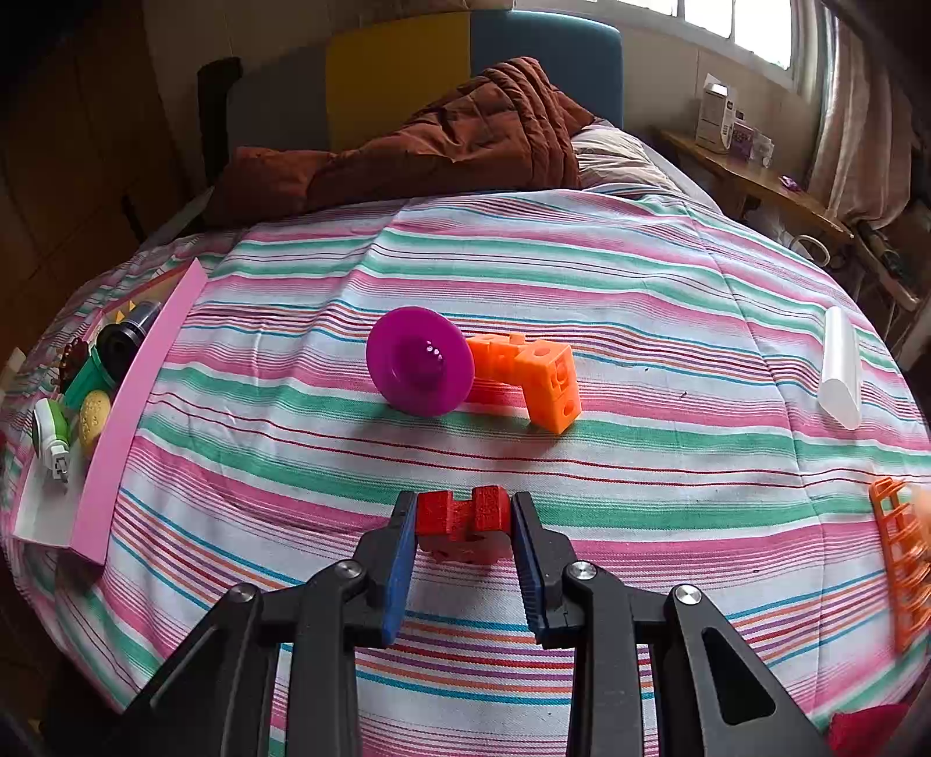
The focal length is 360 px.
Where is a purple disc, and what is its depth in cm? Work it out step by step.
Location: (418, 358)
Edge pixels: (394, 310), (445, 412)
Size in pixels = sqrt((445 - 394)^2 + (412 - 310)^2) = 114 px
True size ≈ 5.5 cm
Depth = focal length * true size / size in pixels = 360 * 5.5 / 114 = 17.4 cm
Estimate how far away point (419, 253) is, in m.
0.277
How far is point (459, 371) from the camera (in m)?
0.164
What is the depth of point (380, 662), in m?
0.111
